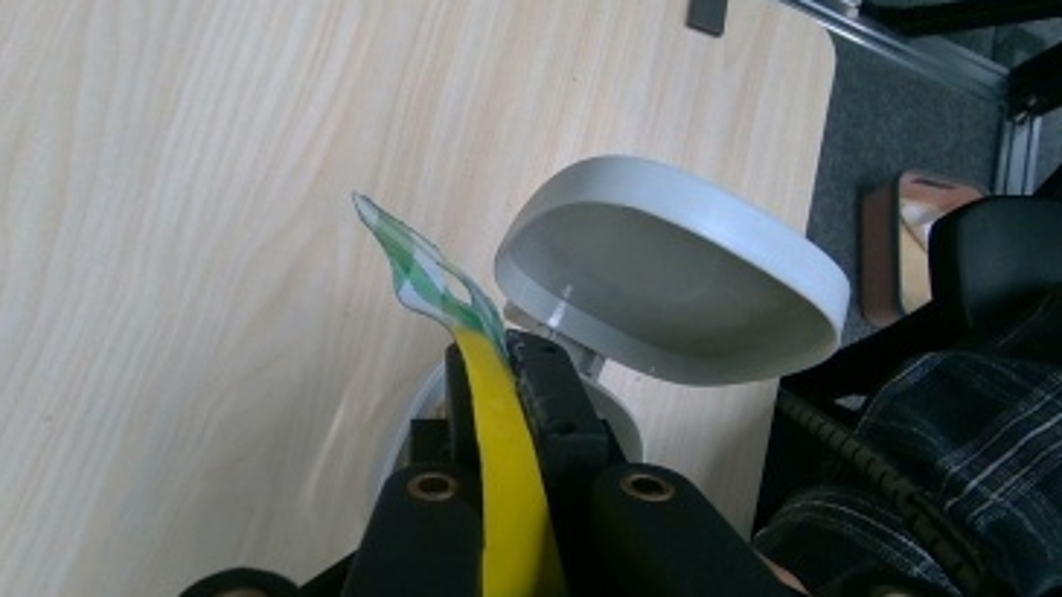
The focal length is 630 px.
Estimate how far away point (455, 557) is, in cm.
6.1
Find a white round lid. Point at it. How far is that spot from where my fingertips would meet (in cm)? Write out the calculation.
Where the fingertips would meet: pixel (499, 385), depth: about 11.4 cm
White round lid: pixel (647, 263), depth: about 15.4 cm
Forward = object depth - fingertip depth = 15.4 - 11.4 = 4.0 cm
Right of the fingertips: about 4.0 cm
Down from the fingertips: about -2.7 cm
Straight-line distance = sqrt(forward^2 + right^2 + down^2) = sqrt(4.0^2 + 4.0^2 + (-2.7)^2) = 6.3 cm
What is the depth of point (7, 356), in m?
0.257
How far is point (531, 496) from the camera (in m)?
0.078
